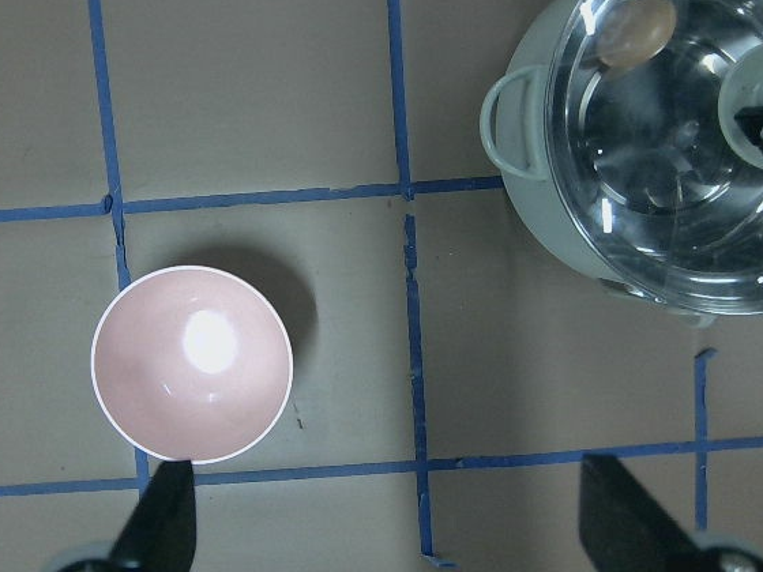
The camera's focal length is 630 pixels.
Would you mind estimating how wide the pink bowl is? approx. 148 mm
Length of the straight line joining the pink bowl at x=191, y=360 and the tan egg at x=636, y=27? approx. 419 mm
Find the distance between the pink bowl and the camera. approx. 529 mm
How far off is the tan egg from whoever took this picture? approx. 431 mm
